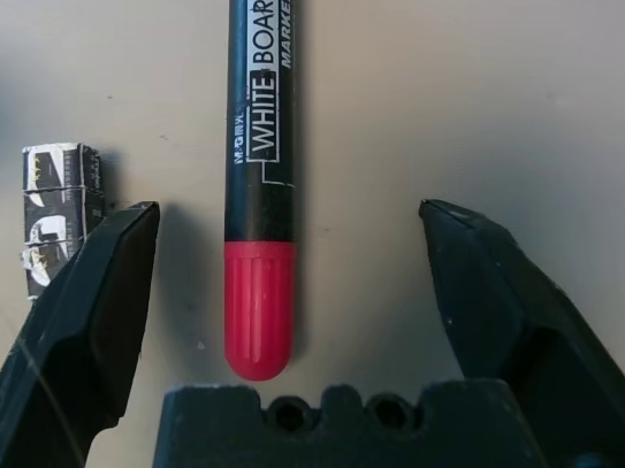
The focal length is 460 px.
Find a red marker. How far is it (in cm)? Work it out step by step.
Location: (259, 183)
Edges: (227, 148), (292, 148)
Size in pixels = 292 - 227 = 65 px
True size ≈ 1.6 cm
Distance = focal length · true size / size in pixels = 460 · 1.6 / 65 = 11.3 cm
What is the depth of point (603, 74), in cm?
11.4
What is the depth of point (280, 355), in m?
0.10
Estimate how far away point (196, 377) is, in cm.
11.3
